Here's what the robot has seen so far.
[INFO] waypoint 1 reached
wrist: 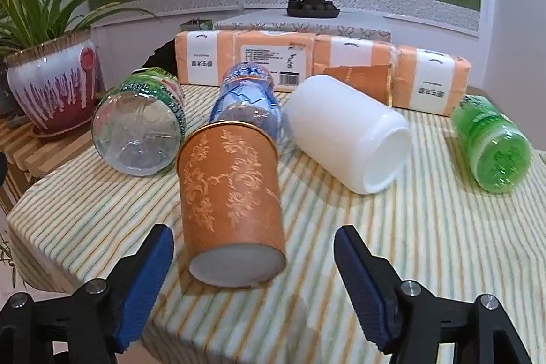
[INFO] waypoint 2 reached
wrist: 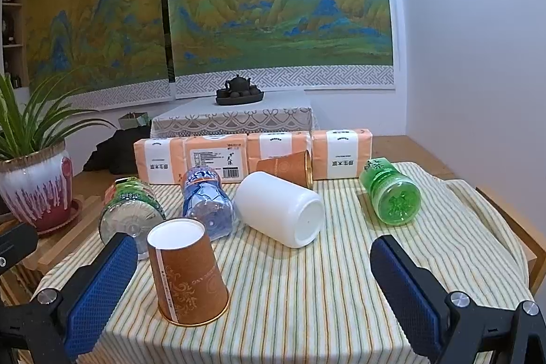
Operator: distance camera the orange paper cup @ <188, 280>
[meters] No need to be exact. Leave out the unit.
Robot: 0.22
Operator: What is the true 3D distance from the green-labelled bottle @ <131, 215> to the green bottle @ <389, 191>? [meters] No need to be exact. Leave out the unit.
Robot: 0.31
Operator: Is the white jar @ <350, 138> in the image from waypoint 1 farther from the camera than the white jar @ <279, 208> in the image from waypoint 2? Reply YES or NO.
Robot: NO
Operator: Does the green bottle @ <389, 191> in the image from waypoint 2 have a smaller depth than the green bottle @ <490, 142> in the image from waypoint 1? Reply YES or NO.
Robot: NO
